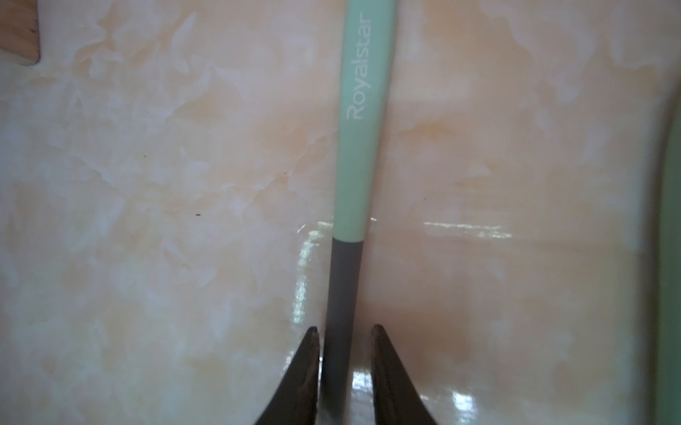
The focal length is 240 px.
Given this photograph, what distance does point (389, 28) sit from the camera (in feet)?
0.284

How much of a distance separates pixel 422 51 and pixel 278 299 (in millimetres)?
112

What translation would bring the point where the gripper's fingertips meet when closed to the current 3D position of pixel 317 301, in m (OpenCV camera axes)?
(-0.011, -0.012, 0.008)

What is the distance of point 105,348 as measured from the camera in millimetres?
128

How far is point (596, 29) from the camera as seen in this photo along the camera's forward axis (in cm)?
8.0

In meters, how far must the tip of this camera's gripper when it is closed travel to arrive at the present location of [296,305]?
0.025

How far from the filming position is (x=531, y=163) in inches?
3.34

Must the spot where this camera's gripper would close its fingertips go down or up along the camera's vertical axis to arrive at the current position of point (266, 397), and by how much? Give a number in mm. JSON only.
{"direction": "down", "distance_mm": 32}

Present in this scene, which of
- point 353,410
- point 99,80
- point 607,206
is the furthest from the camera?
point 99,80

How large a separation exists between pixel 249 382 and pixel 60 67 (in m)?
0.183

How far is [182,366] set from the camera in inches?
4.66

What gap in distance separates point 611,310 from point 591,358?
17 millimetres

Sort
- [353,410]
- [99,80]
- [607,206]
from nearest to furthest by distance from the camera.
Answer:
[607,206] → [353,410] → [99,80]

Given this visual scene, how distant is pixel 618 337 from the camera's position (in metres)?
0.081

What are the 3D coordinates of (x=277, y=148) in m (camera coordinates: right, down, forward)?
(-0.028, -0.023, 0.104)

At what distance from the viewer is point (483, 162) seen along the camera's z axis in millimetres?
88

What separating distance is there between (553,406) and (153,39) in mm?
223

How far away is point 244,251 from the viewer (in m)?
0.109

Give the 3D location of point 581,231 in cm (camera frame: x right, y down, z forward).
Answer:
(8.3, 0.9, 8.2)

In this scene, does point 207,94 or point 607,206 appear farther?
point 207,94

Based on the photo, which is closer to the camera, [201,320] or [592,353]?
[592,353]

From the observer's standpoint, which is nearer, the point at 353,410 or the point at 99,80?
the point at 353,410

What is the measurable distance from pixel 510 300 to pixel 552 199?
0.037 m

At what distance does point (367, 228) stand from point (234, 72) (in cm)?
8.8

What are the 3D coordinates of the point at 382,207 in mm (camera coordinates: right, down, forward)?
(16, 1, 96)

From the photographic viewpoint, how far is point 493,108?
0.087 m

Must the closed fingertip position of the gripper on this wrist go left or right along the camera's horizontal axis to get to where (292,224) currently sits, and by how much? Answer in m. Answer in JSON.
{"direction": "left", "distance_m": 0.022}
